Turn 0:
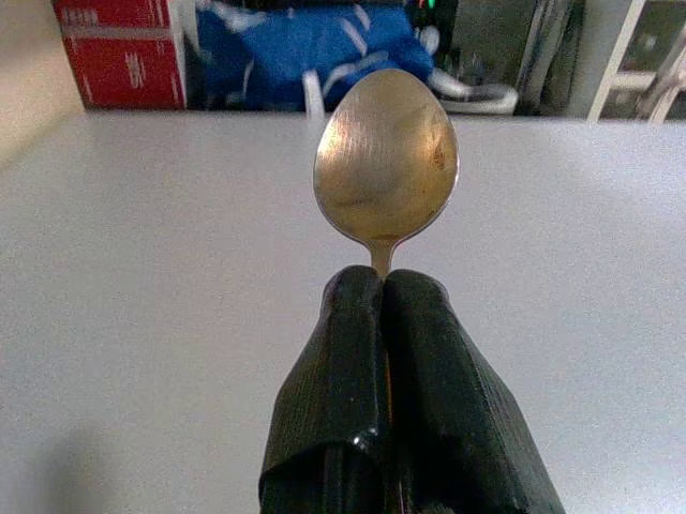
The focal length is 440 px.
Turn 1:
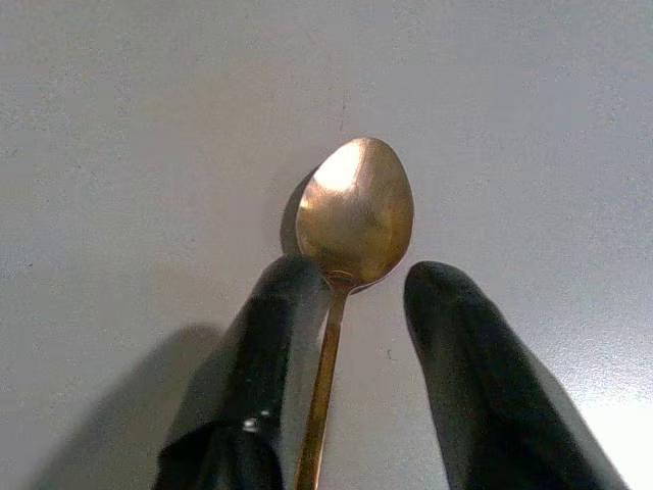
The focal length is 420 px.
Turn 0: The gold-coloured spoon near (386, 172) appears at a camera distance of 13.1 cm.
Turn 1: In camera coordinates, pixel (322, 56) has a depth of 18.6 cm.
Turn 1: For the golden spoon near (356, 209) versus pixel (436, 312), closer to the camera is pixel (436, 312).
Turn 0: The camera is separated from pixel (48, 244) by 35.7 cm.
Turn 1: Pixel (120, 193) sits 14.2 cm from the camera.
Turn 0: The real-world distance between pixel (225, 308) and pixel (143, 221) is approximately 15.1 cm.
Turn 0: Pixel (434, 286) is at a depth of 9.0 cm.
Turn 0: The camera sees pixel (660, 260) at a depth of 37.5 cm.
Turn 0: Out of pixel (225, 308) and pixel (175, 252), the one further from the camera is pixel (175, 252).
